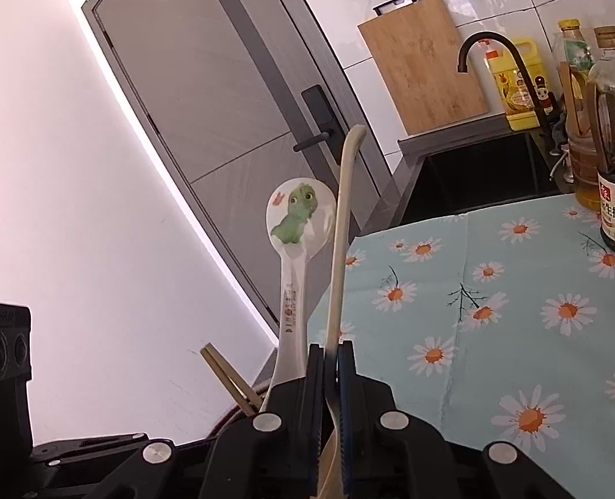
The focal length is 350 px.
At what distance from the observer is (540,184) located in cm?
78.2

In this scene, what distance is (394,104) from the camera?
93.2 centimetres

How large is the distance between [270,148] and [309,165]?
0.532 ft

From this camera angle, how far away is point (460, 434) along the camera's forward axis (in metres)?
0.245

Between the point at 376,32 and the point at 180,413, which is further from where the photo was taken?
the point at 180,413

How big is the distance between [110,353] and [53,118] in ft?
3.255

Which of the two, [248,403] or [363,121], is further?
[363,121]

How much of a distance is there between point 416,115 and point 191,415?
1507 millimetres

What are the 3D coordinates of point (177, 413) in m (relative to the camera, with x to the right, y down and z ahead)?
(-0.592, 0.724, 1.371)

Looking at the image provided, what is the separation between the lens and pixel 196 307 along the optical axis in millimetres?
1580

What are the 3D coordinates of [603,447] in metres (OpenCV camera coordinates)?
(0.219, 0.145, 0.157)

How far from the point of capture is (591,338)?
0.241 m

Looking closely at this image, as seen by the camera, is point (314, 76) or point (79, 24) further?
point (79, 24)

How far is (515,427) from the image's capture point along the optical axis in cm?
22.2

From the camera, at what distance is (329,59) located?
958 mm

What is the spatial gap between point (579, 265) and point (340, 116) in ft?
2.911

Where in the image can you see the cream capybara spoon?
(338, 289)

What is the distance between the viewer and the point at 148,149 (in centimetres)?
146.7
